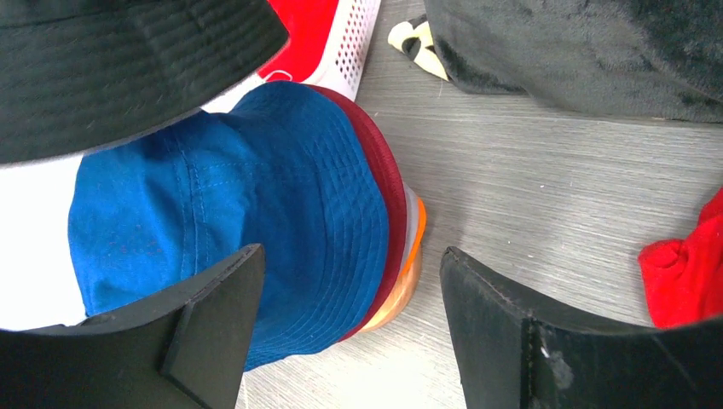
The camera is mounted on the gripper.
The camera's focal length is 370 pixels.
The side of the gripper that the blue hat seen at (251, 175) is on is the left.
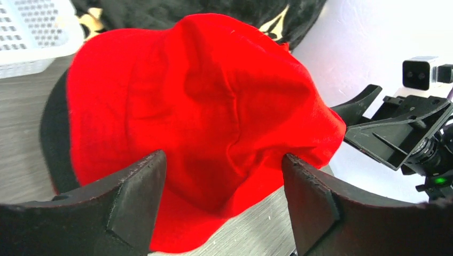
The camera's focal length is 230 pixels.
The side of the gripper that the red hat seen at (195, 90) is on is the left.
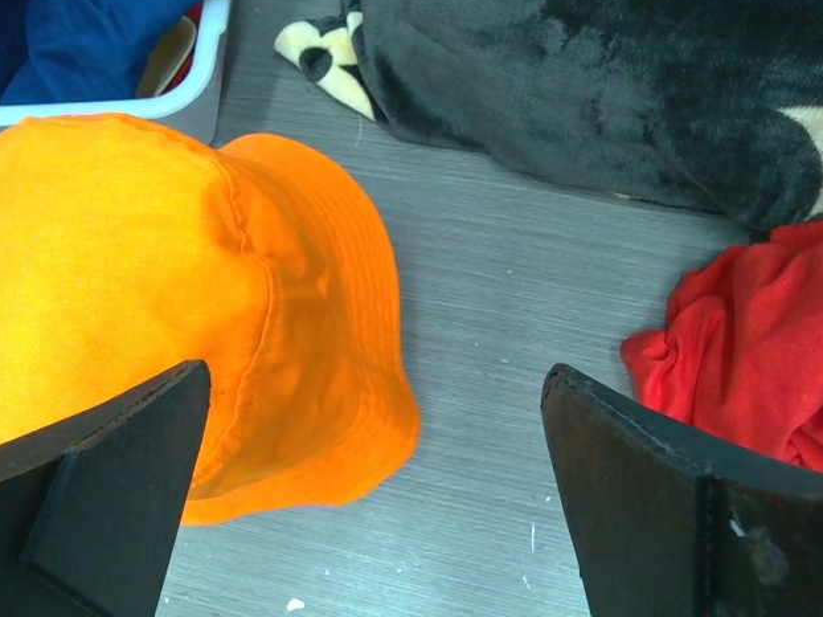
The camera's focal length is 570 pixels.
The side of the gripper that the orange hat seen at (102, 252) is on is the left.
